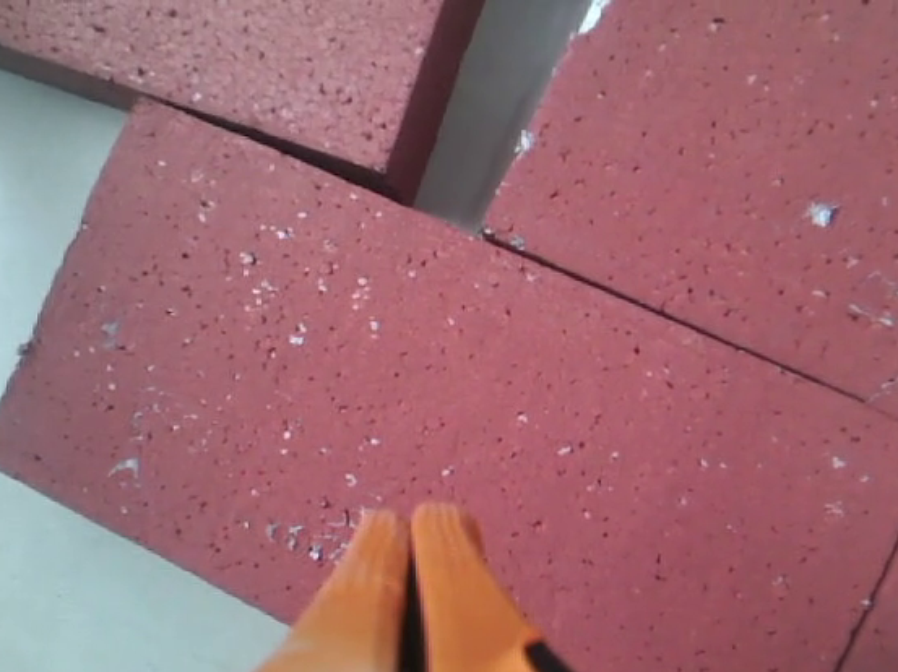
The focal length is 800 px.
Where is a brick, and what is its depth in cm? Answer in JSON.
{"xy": [270, 349], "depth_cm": 22.8}
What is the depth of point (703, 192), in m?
0.21
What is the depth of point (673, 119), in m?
0.21
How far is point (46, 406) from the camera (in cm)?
23.8
